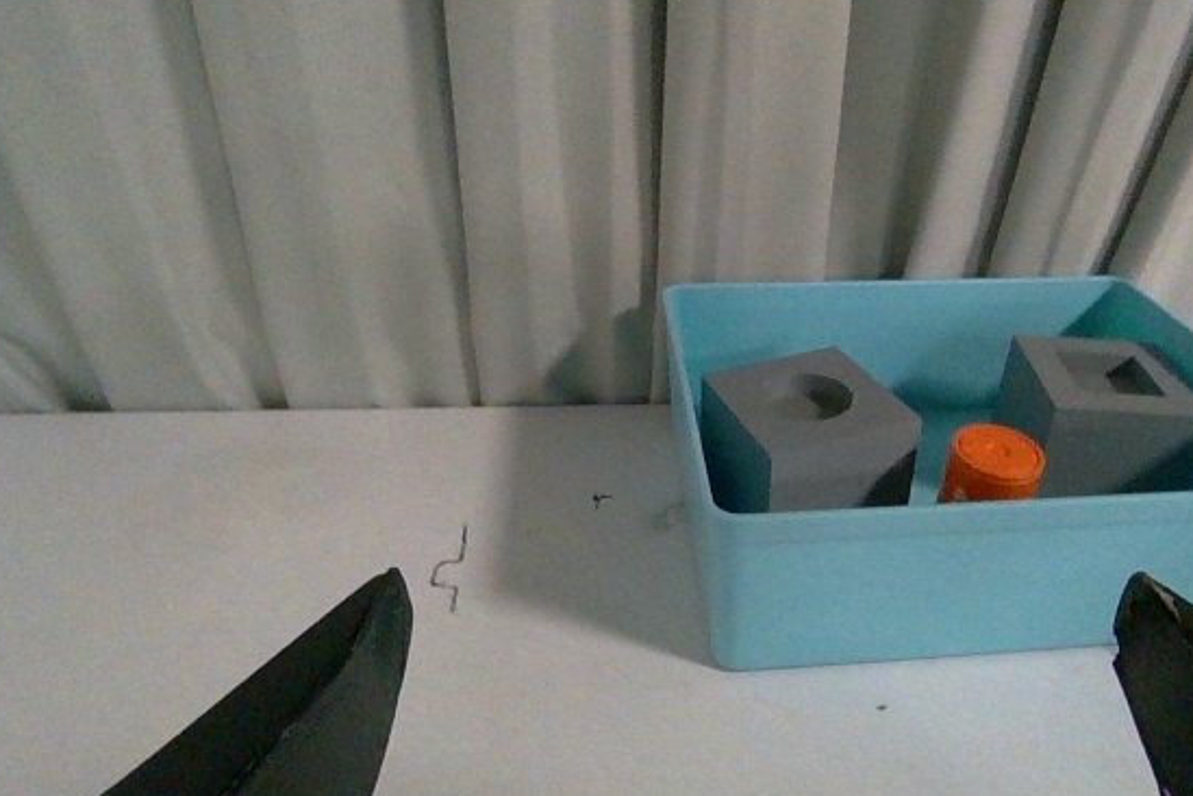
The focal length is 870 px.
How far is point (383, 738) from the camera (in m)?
0.093
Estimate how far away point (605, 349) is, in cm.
60.6
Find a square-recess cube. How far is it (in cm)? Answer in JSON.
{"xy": [1109, 409], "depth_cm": 46.7}
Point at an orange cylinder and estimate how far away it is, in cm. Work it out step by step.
Location: (998, 462)
Endpoints: (948, 463), (1044, 463)
Span in the image = 1044 - 948 = 96 px
Physical span ~ 4.6 cm
Distance from the camera = focal length * physical span / span in the image = 870 * 4.6 / 96 = 41.7 cm
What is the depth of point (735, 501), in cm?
47.9
